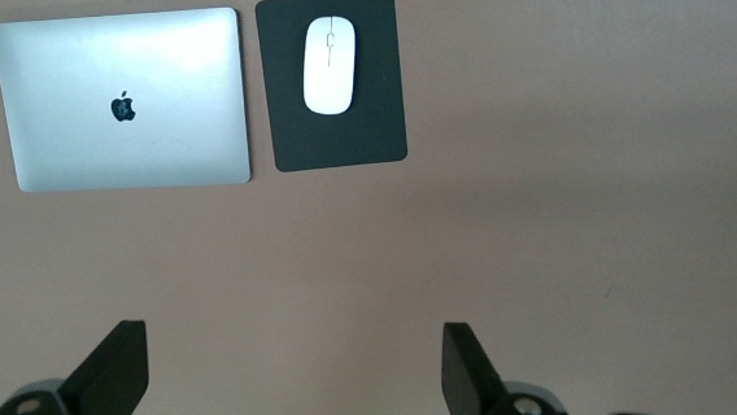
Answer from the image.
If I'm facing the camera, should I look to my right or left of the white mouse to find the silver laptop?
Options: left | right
right
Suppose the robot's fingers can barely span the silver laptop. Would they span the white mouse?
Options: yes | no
yes
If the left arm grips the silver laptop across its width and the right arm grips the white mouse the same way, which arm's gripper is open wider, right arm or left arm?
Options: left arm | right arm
left arm
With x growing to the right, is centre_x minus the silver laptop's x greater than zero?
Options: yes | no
yes
